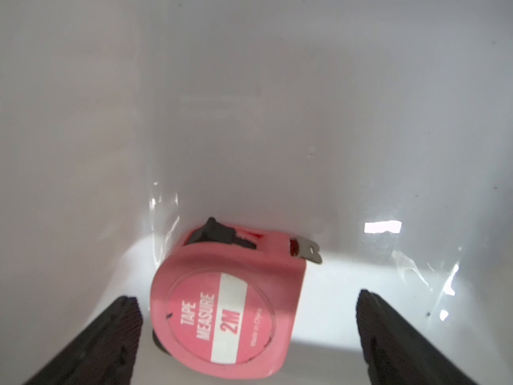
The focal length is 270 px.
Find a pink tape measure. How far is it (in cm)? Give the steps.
Location: (225, 291)
Edges: (158, 269), (293, 321)
Apparent size = sqrt((293 - 158)^2 + (321 - 269)^2) = 145 px
True size: about 5.2 cm
Depth = focal length * true size / apparent size = 270 * 5.2 / 145 = 9.7 cm
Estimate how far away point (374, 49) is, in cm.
8.7
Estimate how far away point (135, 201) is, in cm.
11.6
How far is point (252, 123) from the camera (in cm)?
10.0
